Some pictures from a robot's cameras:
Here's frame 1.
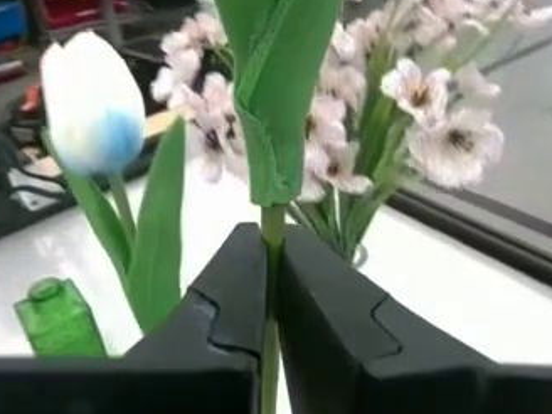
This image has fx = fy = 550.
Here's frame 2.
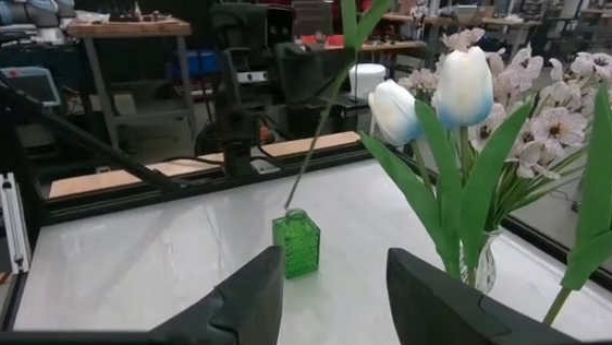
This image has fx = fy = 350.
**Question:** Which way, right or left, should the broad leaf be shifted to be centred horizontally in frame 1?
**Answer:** right

